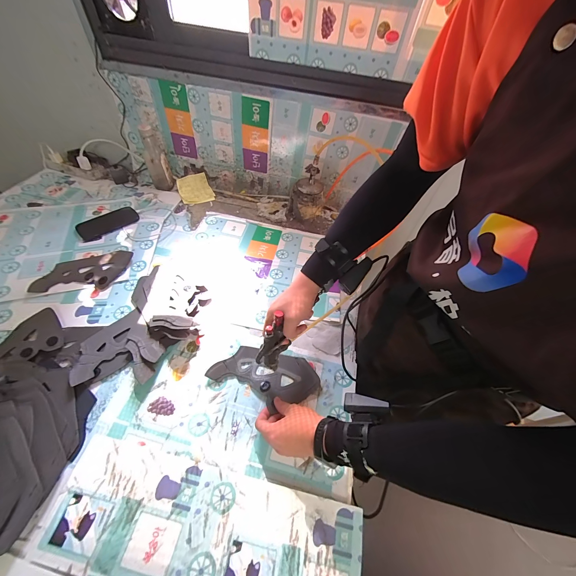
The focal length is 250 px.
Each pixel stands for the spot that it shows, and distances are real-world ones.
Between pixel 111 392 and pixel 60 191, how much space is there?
0.823 m

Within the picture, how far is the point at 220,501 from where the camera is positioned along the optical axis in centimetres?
40.1

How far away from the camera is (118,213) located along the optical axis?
2.680ft

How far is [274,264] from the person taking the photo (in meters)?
0.740

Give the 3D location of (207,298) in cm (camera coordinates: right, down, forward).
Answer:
(-20.8, 2.7, 63.6)

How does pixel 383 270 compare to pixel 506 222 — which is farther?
pixel 383 270

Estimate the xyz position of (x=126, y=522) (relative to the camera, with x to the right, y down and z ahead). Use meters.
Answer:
(-0.249, 0.362, 0.381)

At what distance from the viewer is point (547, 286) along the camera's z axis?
0.190 m

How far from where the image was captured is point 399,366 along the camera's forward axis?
16.54 inches

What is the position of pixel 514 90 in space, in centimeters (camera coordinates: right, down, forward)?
(18.1, -15.8, 19.8)

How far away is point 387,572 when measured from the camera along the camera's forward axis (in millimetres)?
871

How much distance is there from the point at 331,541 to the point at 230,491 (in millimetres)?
175

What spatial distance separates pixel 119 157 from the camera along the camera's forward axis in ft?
3.451

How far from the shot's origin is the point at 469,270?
0.252 meters

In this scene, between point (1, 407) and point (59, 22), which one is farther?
point (59, 22)

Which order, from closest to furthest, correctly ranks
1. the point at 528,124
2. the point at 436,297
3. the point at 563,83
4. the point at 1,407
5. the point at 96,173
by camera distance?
the point at 563,83 < the point at 528,124 < the point at 436,297 < the point at 1,407 < the point at 96,173

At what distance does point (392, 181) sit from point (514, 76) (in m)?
0.200

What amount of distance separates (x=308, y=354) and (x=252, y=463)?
23.6cm

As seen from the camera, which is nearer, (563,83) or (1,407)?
(563,83)

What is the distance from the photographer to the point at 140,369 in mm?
500

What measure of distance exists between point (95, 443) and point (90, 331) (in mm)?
248

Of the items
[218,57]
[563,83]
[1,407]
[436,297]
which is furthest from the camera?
[218,57]

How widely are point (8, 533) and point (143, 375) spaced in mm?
252
